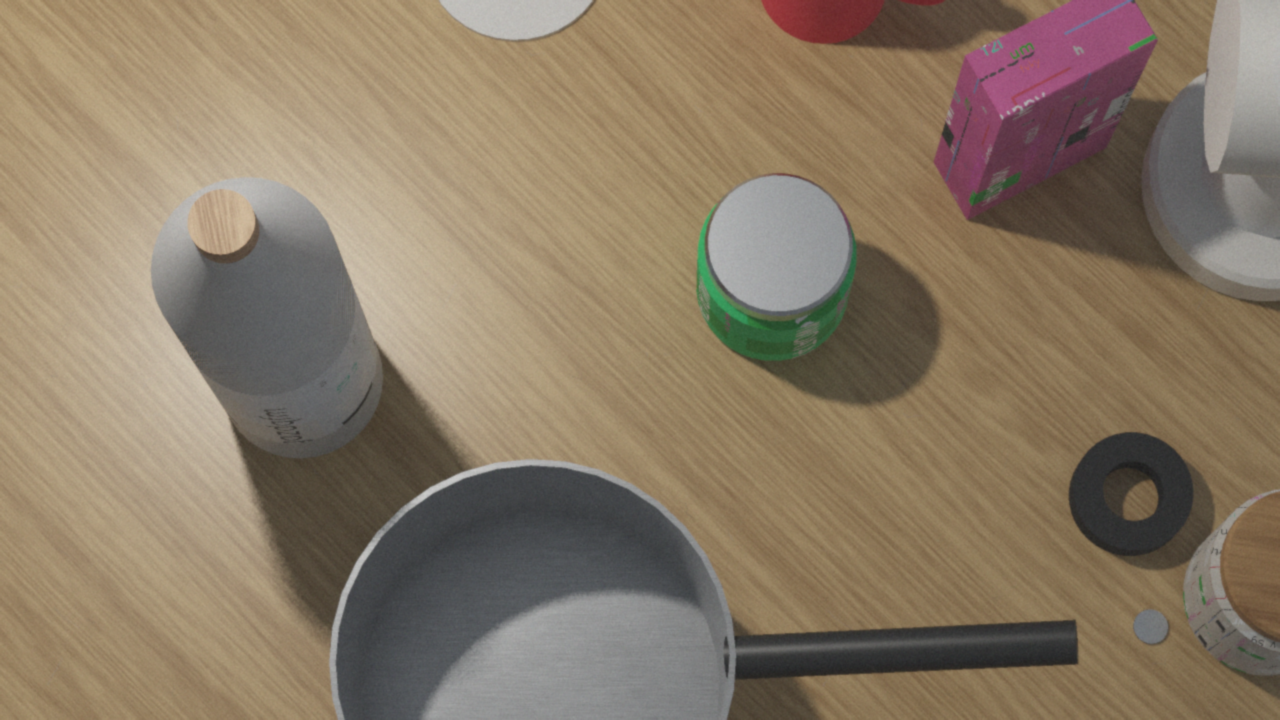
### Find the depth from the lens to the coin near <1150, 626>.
about 1.6 m

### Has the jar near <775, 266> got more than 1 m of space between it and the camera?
yes

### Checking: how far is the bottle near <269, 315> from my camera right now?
about 1.4 m

